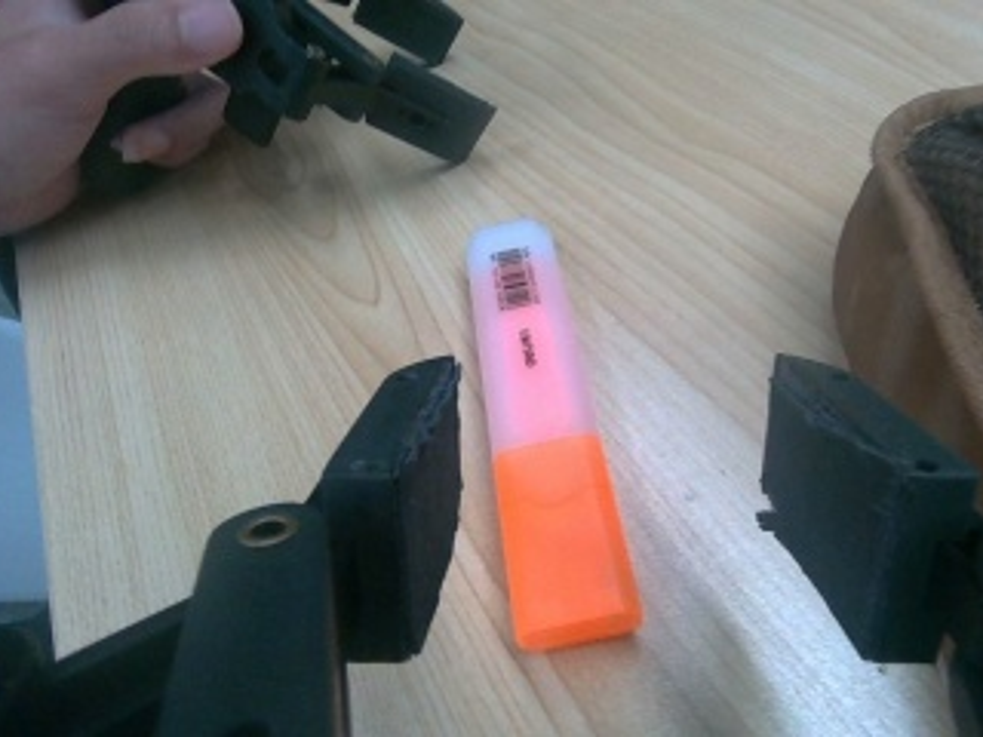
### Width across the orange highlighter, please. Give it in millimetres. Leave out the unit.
23

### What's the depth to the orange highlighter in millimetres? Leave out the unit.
125

